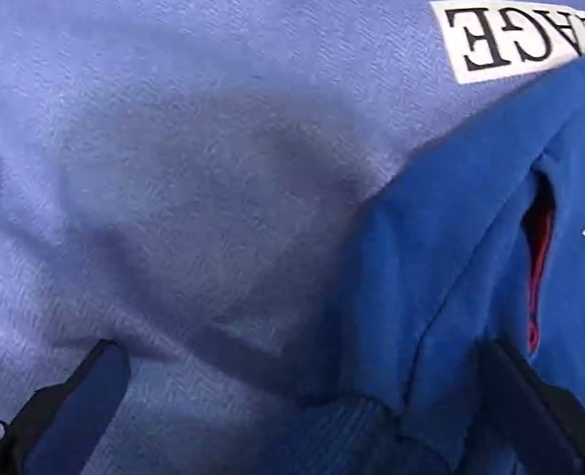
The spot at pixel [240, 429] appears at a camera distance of 10.8 cm.
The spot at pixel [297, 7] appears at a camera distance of 14.1 cm.
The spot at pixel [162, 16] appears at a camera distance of 13.4 cm.
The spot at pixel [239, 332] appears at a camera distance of 11.7 cm.
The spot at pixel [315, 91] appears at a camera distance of 13.5 cm.
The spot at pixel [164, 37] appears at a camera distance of 13.3 cm.
